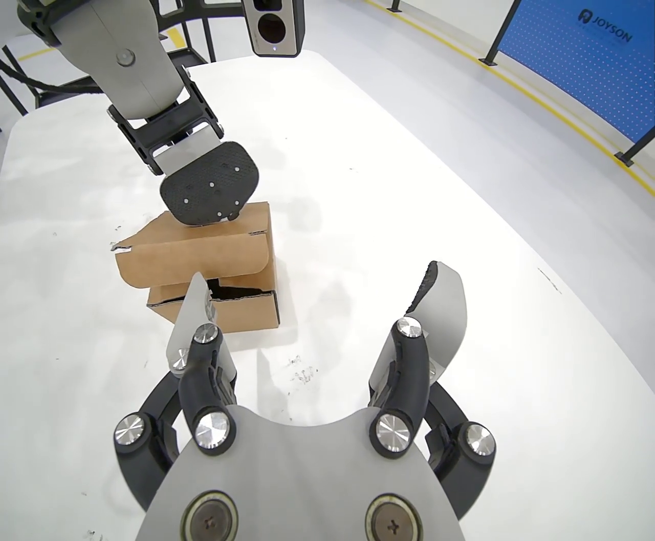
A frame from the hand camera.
the table located at (410, 204) z-depth ... 12 inches
the carton located at (204, 256) z-depth ... 6 inches
the spot at pixel (495, 125) z-depth ... 65 inches
